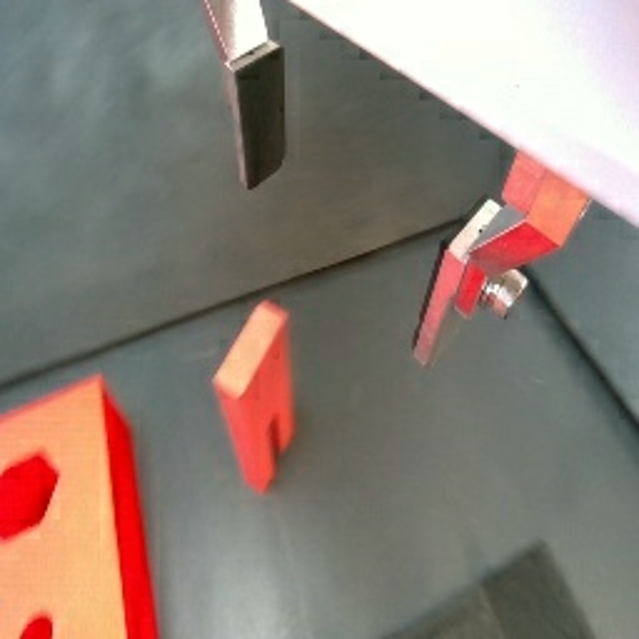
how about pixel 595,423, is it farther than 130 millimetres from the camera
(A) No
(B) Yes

B

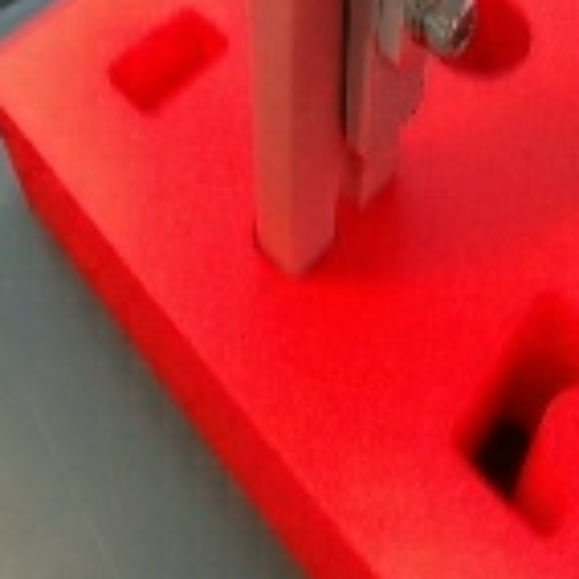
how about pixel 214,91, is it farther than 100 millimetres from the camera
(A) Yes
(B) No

A

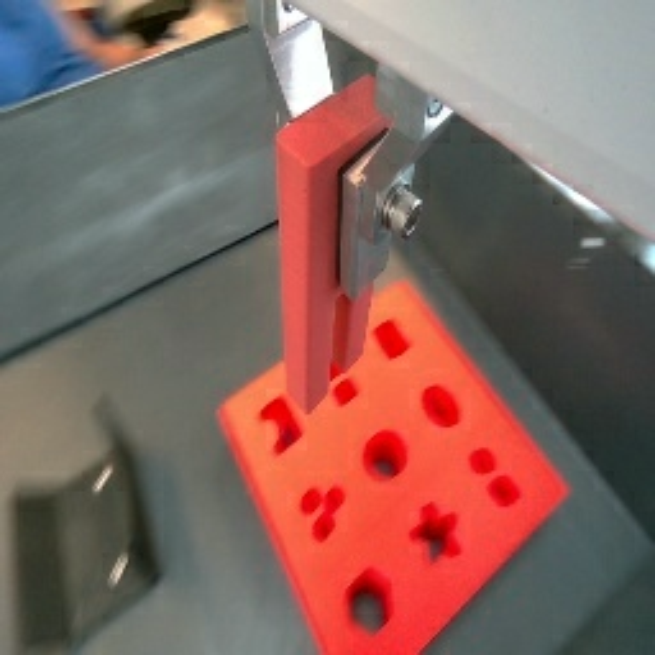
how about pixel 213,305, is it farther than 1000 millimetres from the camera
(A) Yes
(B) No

B

